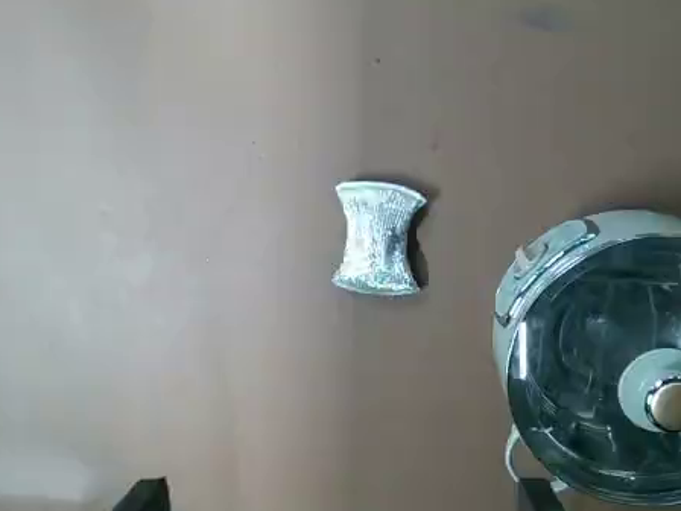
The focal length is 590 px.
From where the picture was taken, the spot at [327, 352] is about 26.3 in away.
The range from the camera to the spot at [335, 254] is 25.3 in.
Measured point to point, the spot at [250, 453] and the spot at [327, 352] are 6.6 in apart.
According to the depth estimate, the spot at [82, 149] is 26.8 in from the camera.
